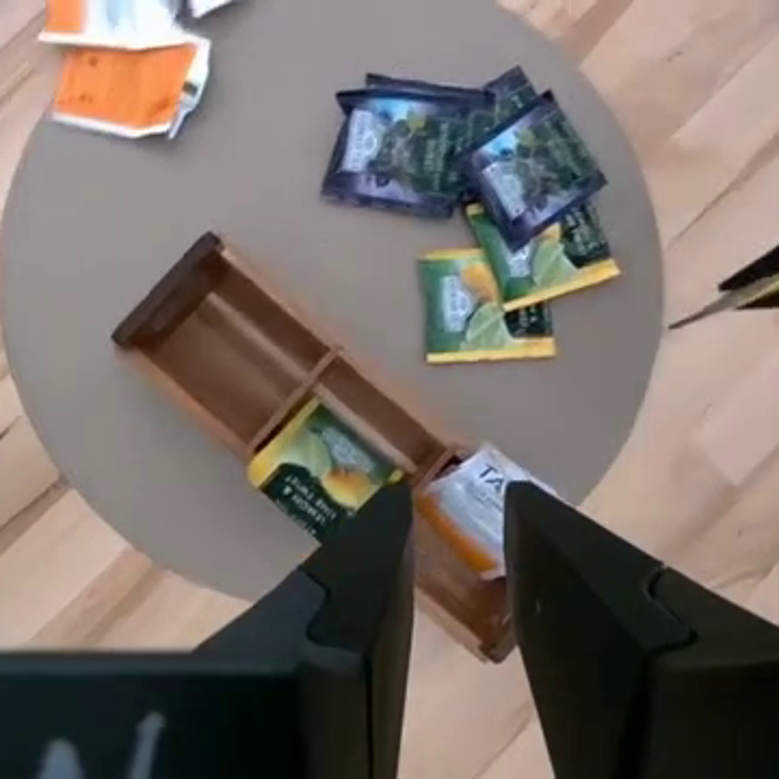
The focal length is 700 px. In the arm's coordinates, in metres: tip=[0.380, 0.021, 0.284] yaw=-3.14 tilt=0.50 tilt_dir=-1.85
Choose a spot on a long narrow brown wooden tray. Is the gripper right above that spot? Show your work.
Long narrow brown wooden tray: pixel (221, 349)
Where the gripper would land: (341, 497)
Offset right in the image: about -0.067 m
Offset up in the image: about 0.080 m
Image right, in the arm's axes = (cos(yaw), sin(yaw)) = (cos(-3.14), sin(-3.14)) = (-1.000, -0.002)
Image up, in the arm's axes = (-sin(yaw), cos(yaw)) = (0.002, -1.000)
Move = offset right * image right + offset up * image up = -0.067 * (-1.000, -0.002) + 0.080 * (0.002, -1.000) = (0.067, -0.080) m
Goal = tip + move = (0.380, 0.021) + (0.067, -0.080) = (0.447, -0.059) m
Length of the move = sqrt(0.067^2 + (-0.080)^2) = 0.104 m
Lined up (within 0.02 m)? 0.104 >= 0.02, so no
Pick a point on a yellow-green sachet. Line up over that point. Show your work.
Yellow-green sachet: pixel (317, 464)
Where the gripper would land: (341, 497)
Offset right in the image: about -0.016 m
Offset up in the image: about 0.017 m
Image right, in the arm's axes = (cos(yaw), sin(yaw)) = (cos(-3.14), sin(-3.14)) = (-1.000, -0.002)
Image up, in the arm's axes = (-sin(yaw), cos(yaw)) = (0.002, -1.000)
Move = offset right * image right + offset up * image up = -0.016 * (-1.000, -0.002) + 0.017 * (0.002, -1.000) = (0.016, -0.017) m
Goal = tip + move = (0.380, 0.021) + (0.016, -0.017) = (0.396, 0.004) m
Length of the move = sqrt(0.016^2 + (-0.017)^2) = 0.023 m
Lined up to begin with (within 0.02 m)? 0.023 >= 0.02, so no
